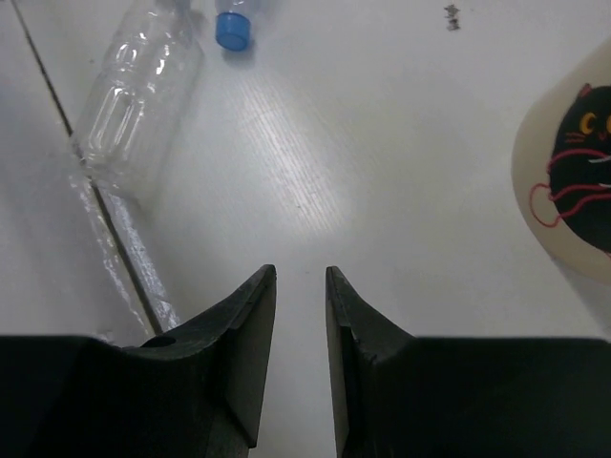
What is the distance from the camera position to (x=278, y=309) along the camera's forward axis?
0.33m

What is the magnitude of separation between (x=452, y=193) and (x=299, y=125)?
15.5cm

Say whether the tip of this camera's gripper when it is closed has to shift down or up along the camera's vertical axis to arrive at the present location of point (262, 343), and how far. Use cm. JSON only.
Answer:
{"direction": "down", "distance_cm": 1.8}

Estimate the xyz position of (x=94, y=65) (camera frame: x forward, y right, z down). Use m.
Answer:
(0.374, -0.221, -0.163)

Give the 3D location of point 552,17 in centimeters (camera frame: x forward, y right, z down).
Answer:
(36.6, 23.5, -20.6)

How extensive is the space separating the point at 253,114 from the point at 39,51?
0.770 ft

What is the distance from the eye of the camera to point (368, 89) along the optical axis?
0.36m

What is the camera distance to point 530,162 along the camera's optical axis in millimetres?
310

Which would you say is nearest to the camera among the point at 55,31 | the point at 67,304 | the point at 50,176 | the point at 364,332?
the point at 364,332

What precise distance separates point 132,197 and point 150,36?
0.16m

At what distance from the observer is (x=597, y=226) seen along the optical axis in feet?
0.84

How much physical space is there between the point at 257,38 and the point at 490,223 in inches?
11.26

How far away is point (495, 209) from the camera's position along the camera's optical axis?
335 mm

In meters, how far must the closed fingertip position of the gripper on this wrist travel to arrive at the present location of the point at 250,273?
0.19

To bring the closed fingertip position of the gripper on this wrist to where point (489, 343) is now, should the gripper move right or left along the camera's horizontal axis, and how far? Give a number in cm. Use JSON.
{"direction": "right", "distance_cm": 2.2}

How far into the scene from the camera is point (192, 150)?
0.35 metres

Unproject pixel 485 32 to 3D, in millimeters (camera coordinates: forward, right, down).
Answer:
(366, 169, -191)

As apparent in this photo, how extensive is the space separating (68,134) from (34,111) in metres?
0.04

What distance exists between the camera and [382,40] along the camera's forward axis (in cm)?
36.8

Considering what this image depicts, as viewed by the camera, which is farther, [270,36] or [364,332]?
[270,36]

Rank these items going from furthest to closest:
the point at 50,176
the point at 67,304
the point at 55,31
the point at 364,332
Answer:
the point at 55,31
the point at 50,176
the point at 67,304
the point at 364,332

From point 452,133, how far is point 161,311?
12.23 inches

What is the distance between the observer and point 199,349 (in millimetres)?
68

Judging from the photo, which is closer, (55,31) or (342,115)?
(342,115)

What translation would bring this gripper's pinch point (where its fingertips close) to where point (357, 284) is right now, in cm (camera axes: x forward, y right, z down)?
(17.8, 4.4, 3.2)

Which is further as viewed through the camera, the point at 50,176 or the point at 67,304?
the point at 50,176

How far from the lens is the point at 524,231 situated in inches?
13.00
